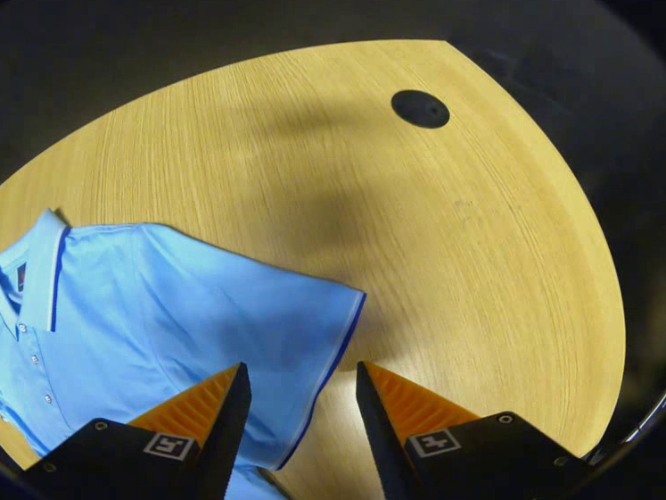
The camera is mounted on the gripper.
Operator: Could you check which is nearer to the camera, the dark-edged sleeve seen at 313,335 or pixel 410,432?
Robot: Pixel 410,432
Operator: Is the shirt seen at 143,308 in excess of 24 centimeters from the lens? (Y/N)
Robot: N
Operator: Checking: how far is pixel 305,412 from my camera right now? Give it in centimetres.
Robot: 14.8 centimeters
